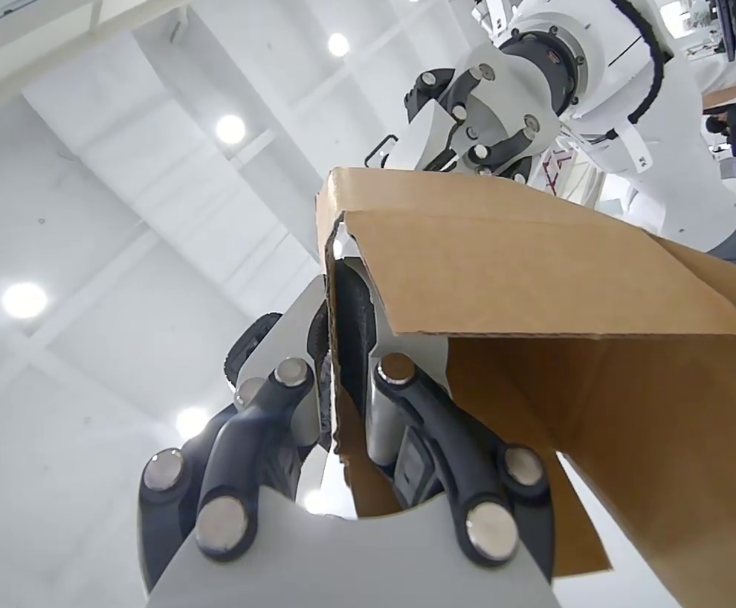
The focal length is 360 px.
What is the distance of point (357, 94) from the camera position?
479.2cm

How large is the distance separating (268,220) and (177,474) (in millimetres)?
4285

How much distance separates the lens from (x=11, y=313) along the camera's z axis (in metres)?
3.093

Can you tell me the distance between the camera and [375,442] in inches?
3.60

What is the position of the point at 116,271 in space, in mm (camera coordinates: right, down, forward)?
(-2556, -317, 3499)

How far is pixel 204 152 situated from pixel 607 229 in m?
4.367

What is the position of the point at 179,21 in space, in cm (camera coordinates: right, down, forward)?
(-223.6, -331.7, 385.6)

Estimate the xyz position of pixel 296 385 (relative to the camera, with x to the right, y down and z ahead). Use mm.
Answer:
(-18, 20, 86)

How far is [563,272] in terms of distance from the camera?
3.89 inches

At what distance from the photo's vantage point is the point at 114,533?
11.812ft

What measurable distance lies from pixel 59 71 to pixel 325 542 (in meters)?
4.751

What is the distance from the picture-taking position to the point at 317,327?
0.110 meters

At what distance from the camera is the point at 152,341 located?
12.103 feet

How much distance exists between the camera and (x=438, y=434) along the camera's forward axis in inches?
3.00

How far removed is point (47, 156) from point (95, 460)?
3.034m

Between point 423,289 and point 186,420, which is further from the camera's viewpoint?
point 186,420

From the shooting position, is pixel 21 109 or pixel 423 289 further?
pixel 21 109

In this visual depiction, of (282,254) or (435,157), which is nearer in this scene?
(435,157)

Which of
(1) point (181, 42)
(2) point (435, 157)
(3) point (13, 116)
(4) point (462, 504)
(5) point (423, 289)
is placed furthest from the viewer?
(1) point (181, 42)

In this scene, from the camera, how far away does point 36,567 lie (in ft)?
10.657

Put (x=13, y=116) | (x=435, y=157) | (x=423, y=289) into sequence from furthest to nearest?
1. (x=13, y=116)
2. (x=435, y=157)
3. (x=423, y=289)

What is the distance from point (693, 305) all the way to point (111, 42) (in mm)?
4904

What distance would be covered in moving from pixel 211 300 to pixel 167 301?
432mm
